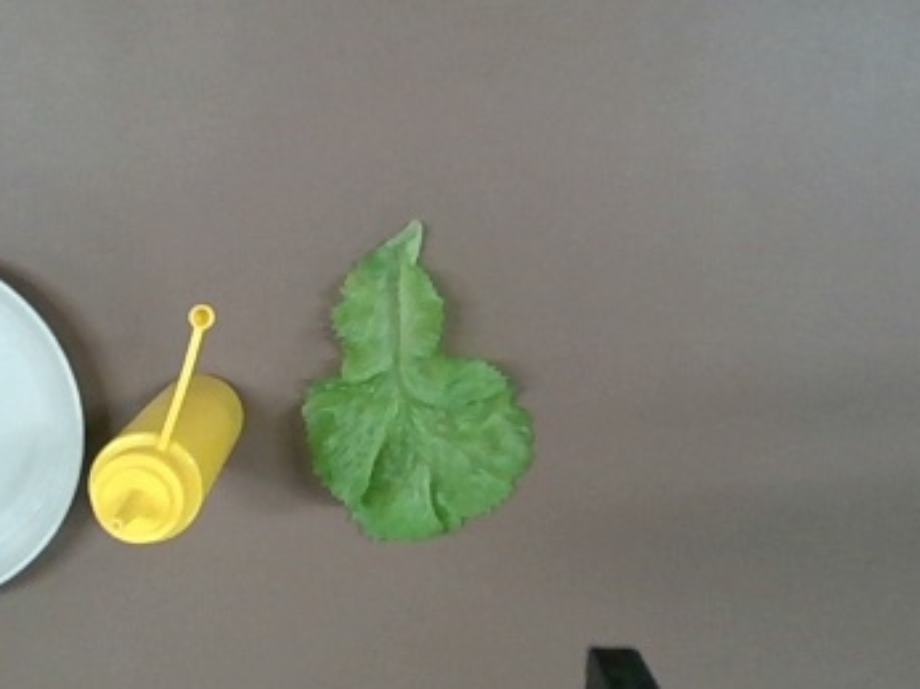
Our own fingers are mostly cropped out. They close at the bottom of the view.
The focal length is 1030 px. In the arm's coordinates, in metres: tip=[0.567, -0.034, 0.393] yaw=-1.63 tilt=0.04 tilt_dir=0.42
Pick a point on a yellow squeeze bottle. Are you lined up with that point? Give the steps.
Yellow squeeze bottle: pixel (152, 478)
Spot straight below the gripper: (347, 351)
Error right in the picture ≈ -0.075 m
Error up in the picture ≈ -0.032 m
Picture right, in the arm's axes = (cos(yaw), sin(yaw)) = (cos(-1.63), sin(-1.63)) = (-0.059, -0.998)
Picture up, in the arm's axes = (-sin(yaw), cos(yaw)) = (0.998, -0.059)
Move = error right × picture right + error up × picture up = -0.075 × (-0.059, -0.998) + (-0.032) × (0.998, -0.059) = (-0.028, 0.077) m
New position = tip + move = (0.567, -0.034) + (-0.028, 0.077) = (0.539, 0.043) m
Distance to move = √((-0.028)² + 0.077²) = 0.082 m
Lined up (within 0.02 m)? 0.082 ≥ 0.02, so no
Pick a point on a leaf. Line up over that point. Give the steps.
Leaf: pixel (417, 427)
Spot straight below the gripper: (347, 351)
Error right in the picture ≈ 0.036 m
Error up in the picture ≈ -0.041 m
Picture right, in the arm's axes = (cos(yaw), sin(yaw)) = (cos(-1.63), sin(-1.63)) = (-0.059, -0.998)
Picture up, in the arm's axes = (-sin(yaw), cos(yaw)) = (0.998, -0.059)
Move = error right × picture right + error up × picture up = 0.036 × (-0.059, -0.998) + (-0.041) × (0.998, -0.059) = (-0.043, -0.034) m
New position = tip + move = (0.567, -0.034) + (-0.043, -0.034) = (0.524, -0.068) m
Distance to move = √((-0.043)² + (-0.034)²) = 0.055 m
Already lined up (within 0.02 m)? 0.055 ≥ 0.02, so no
